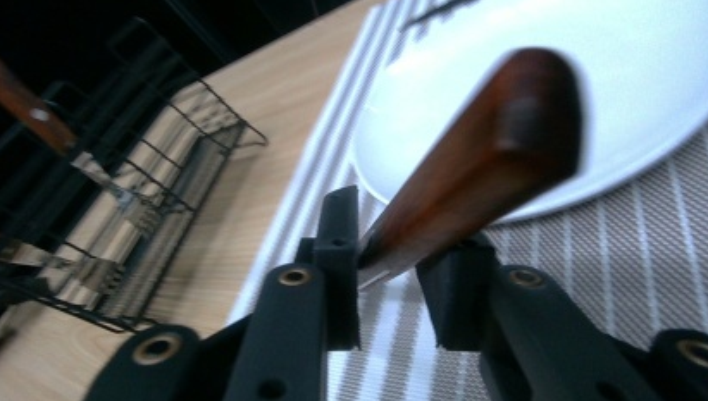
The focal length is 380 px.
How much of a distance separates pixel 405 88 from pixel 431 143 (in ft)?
0.214

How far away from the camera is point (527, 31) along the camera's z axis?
25.1cm

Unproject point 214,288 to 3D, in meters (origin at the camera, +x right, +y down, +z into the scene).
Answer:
(-0.106, 0.066, 0.281)

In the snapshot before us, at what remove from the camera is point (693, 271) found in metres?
0.129

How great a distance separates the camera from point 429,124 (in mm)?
251

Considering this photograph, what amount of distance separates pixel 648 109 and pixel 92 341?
17.44 inches

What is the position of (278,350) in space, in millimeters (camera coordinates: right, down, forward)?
(-11, 22, 53)

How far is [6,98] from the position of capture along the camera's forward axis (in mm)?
202

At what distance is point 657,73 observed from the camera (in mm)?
178

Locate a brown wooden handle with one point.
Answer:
(478, 159)

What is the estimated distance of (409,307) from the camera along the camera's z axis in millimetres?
181

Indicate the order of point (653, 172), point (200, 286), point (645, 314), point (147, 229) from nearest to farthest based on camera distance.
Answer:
point (645, 314)
point (653, 172)
point (200, 286)
point (147, 229)

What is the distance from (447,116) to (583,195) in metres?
0.118

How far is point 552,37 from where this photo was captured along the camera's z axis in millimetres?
236

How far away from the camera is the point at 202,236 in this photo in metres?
0.340

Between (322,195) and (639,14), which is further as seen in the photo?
(322,195)

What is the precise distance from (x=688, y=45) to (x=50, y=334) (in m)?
0.577
